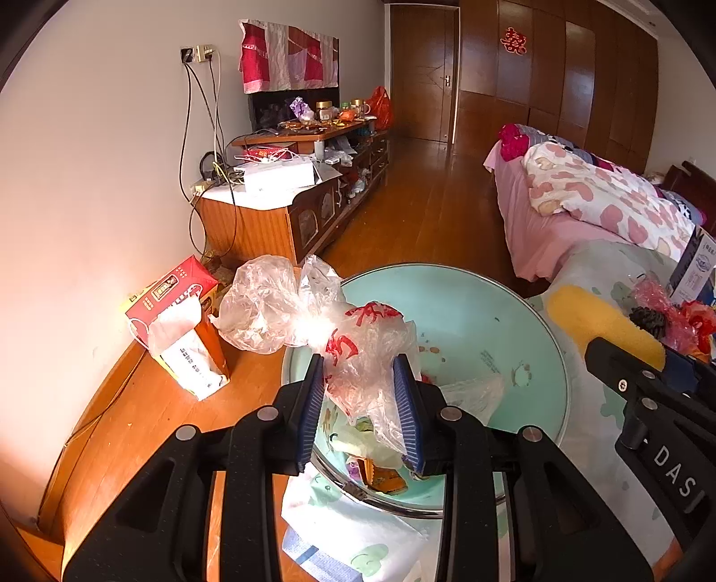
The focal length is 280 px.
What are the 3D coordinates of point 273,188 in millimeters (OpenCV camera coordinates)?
(-285, -355, 847)

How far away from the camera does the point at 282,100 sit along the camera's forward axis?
1086 millimetres

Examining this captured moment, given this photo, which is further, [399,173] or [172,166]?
[399,173]

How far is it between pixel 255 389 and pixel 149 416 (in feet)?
1.385

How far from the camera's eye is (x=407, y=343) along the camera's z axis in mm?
119

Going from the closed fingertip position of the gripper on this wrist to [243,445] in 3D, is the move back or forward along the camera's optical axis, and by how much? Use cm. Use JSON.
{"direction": "back", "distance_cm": 7.1}

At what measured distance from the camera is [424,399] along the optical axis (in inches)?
3.37

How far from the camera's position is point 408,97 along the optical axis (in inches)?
120.12

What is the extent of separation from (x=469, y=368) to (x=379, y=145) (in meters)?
1.847

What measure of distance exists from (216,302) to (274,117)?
923 mm

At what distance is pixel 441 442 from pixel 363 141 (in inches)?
70.17

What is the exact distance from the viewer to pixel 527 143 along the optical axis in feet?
4.046

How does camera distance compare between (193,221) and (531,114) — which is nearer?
(193,221)

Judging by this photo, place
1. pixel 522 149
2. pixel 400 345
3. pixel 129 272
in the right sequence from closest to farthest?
pixel 400 345
pixel 129 272
pixel 522 149

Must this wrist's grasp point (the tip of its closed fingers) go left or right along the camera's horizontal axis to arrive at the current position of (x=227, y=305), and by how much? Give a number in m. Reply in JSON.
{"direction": "left", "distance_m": 0.065}

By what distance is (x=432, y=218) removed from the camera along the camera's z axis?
160.4 cm

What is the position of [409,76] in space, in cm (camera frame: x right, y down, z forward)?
(69.3, -294.3, 283.7)

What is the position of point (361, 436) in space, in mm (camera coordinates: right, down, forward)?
(3, 128, 228)

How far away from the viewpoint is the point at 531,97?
2.030 m

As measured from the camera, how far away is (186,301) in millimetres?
723

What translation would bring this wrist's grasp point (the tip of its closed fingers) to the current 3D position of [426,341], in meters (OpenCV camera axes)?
(0.083, 0.023, 0.198)

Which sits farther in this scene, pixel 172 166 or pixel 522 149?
pixel 522 149

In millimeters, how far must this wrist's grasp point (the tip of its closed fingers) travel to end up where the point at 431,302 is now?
177

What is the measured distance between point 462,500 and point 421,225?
157.8 centimetres

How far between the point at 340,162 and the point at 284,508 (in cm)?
127.2

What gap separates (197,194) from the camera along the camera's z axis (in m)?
0.954

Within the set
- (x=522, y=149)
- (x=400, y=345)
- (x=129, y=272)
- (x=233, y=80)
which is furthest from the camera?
(x=522, y=149)
